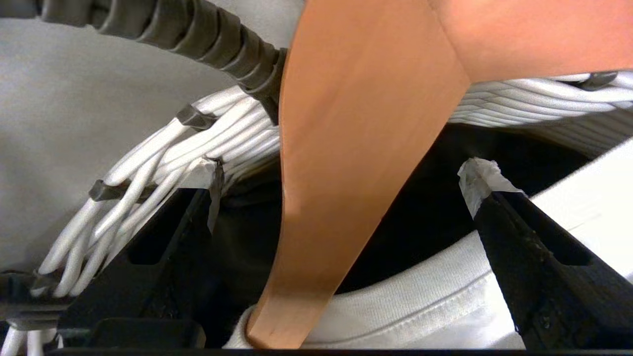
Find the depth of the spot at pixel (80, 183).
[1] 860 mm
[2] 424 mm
[2] 424 mm
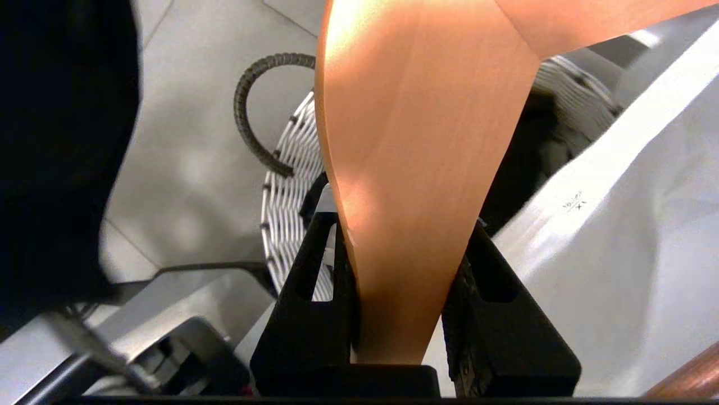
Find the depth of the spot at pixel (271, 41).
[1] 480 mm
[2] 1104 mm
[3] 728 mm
[3] 728 mm
